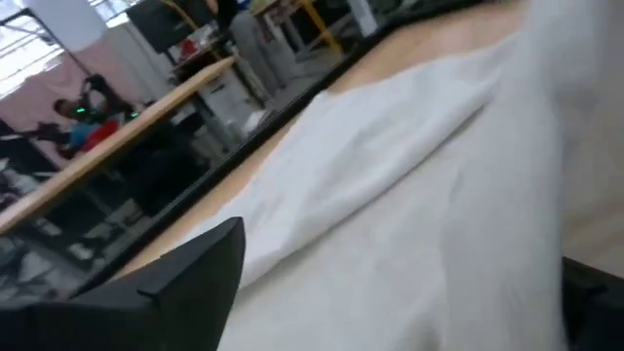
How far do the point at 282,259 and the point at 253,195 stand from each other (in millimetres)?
132

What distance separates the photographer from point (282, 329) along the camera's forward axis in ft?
0.67

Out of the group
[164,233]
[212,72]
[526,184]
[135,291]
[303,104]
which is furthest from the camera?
[212,72]

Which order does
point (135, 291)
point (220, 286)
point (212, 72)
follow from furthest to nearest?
point (212, 72), point (220, 286), point (135, 291)

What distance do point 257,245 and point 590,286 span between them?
0.25 m

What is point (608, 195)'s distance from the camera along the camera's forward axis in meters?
0.17

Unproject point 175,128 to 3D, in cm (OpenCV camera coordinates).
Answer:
(-108.2, -39.8, 245.9)

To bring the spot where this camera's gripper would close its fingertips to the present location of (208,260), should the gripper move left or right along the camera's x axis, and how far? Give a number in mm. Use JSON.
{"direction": "left", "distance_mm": 36}

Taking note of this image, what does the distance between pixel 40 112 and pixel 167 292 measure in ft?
12.37

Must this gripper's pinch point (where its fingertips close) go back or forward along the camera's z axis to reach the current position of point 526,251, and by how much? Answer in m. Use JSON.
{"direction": "back", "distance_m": 0.036}

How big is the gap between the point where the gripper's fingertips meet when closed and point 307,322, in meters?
0.11

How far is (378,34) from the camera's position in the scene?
0.61 m

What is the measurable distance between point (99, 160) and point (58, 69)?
192.0 cm

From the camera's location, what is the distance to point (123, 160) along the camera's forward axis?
90.09 inches

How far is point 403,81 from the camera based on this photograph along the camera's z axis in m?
0.41

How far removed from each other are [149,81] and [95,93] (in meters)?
0.49

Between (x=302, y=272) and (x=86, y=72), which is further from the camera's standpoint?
(x=86, y=72)

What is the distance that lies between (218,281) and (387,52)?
1.762 ft

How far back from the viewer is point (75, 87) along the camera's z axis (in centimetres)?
294.5

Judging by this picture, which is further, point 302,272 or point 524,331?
point 302,272

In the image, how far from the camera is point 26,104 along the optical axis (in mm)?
2788

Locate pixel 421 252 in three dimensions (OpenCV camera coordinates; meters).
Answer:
(0.067, 0.045, 0.196)

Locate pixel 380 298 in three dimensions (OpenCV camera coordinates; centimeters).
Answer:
(3.9, 7.0, 18.5)

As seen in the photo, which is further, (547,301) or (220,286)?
(220,286)

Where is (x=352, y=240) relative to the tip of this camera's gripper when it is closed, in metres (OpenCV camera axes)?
(0.018, 0.026, 0.124)

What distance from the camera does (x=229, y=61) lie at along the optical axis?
1.91m

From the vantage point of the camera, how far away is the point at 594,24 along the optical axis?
0.29 meters
